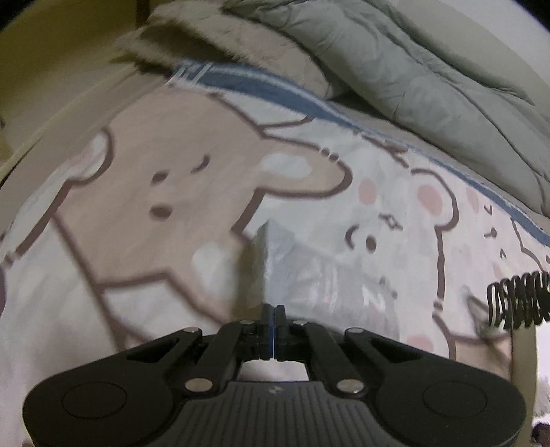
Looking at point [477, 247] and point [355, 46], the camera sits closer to point [477, 247].
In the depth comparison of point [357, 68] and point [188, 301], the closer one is point [188, 301].
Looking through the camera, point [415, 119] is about 436 mm away.
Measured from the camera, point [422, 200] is 316 mm away.
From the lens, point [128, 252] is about 210 mm away.
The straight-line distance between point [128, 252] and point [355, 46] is 510 mm.
